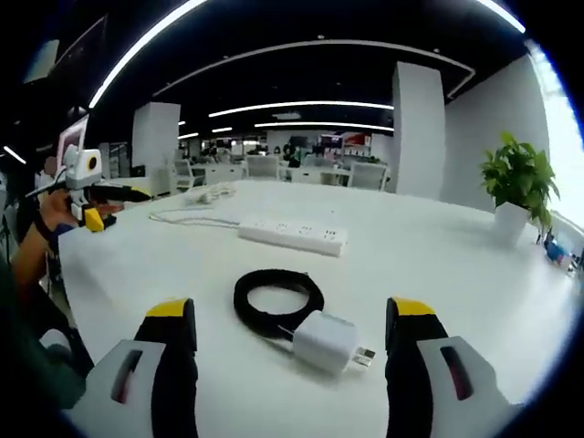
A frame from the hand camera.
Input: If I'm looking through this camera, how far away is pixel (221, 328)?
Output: 6.1 inches.
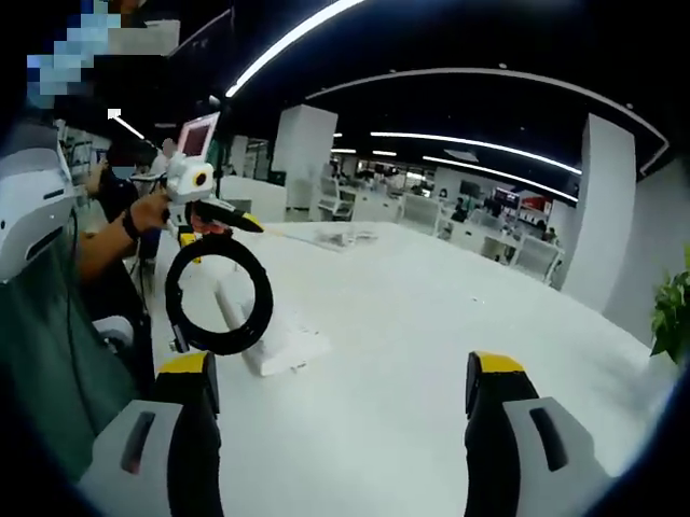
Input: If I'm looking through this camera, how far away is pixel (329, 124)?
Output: 180.9 inches.
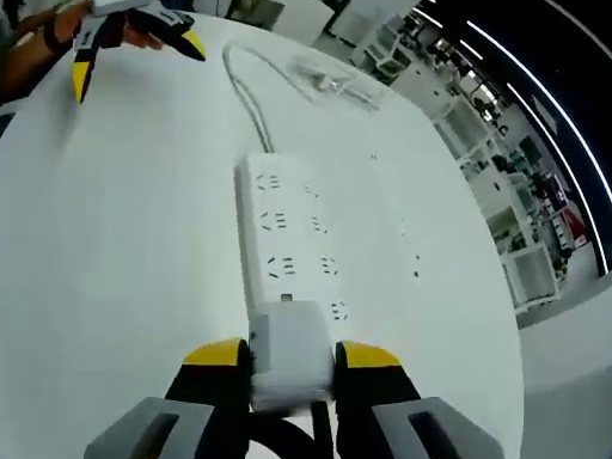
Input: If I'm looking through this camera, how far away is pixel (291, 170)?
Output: 11.1 inches.
